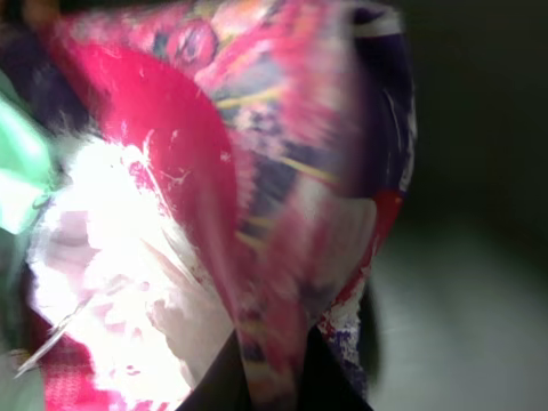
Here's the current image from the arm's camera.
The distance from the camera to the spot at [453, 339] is 11.8 centimeters.
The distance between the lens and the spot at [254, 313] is 7.6 centimeters.
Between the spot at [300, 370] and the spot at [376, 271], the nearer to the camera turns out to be the spot at [300, 370].
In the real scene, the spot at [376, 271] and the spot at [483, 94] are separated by 6.2 centimeters, point to point.
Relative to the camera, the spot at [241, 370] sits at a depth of 6.7 centimeters.
